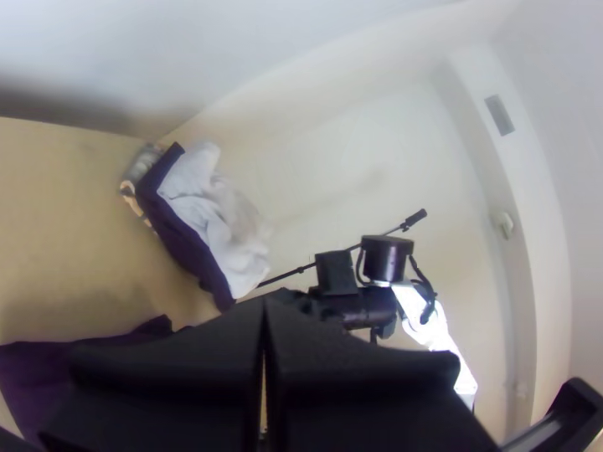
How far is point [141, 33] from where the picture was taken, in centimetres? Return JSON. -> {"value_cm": 42.2}
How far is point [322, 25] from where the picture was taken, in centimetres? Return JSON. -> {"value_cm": 71.3}
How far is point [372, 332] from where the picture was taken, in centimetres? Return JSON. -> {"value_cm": 37.4}
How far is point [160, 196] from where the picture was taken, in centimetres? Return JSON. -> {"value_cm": 41.0}
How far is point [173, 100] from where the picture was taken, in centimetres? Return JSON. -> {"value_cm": 75.2}
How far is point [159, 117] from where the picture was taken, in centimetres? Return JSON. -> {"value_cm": 79.6}
